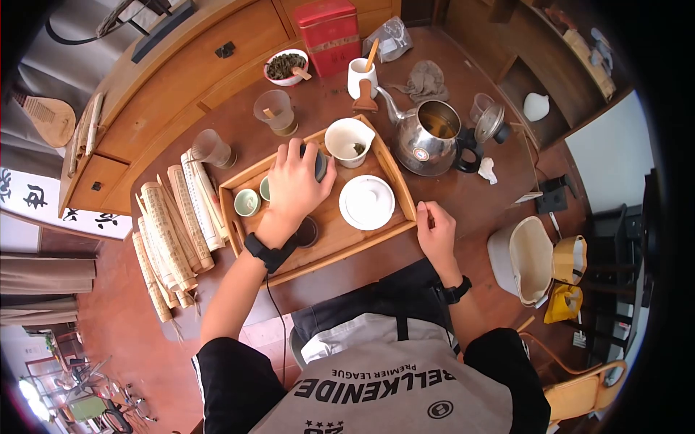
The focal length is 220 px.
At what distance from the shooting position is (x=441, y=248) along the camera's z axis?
0.358m

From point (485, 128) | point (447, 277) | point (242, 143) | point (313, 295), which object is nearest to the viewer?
point (485, 128)

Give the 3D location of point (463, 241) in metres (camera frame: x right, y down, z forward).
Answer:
(0.662, 0.074, 0.880)

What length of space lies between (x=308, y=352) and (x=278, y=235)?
14.20 inches

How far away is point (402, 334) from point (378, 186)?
12.13 inches

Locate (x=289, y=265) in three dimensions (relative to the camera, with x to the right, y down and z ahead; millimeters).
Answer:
(-66, 83, 451)

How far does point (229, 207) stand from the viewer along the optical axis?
1.512 ft

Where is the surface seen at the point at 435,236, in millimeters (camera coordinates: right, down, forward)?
(202, 20, 357)

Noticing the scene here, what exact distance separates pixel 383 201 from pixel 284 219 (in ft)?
0.541

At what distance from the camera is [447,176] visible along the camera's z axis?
0.412 meters

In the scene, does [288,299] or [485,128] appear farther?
[288,299]

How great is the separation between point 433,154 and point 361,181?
14.7 centimetres

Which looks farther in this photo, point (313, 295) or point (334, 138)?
point (313, 295)

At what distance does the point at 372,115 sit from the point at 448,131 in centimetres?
17.2

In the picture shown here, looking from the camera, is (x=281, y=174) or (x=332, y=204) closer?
(x=281, y=174)

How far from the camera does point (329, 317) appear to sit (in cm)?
52.0

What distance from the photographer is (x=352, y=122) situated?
0.363 metres

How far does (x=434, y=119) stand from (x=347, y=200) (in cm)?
25.6

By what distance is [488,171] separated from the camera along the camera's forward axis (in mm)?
374

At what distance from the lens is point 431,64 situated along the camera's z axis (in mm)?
419

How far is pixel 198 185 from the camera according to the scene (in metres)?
0.483

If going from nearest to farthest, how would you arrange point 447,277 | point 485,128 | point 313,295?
point 485,128 < point 447,277 < point 313,295

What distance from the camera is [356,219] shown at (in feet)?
1.233
